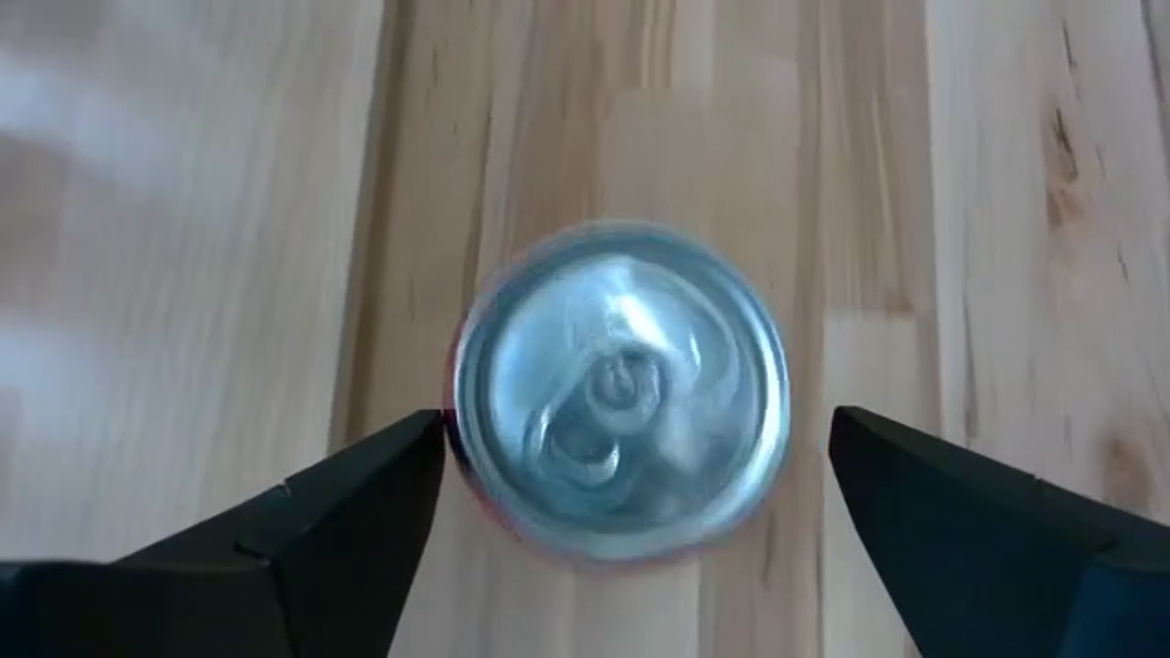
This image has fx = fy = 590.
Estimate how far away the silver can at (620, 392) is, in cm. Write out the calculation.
True span ≈ 5.9 cm
Edges: (448, 392), (788, 392)
Apparent span = 788 - 448 = 340 px
Depth = focal length · true span / apparent span = 590 · 5.9 / 340 = 10.2 cm
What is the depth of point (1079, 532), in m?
0.061
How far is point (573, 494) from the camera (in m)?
0.099
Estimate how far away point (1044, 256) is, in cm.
22.3
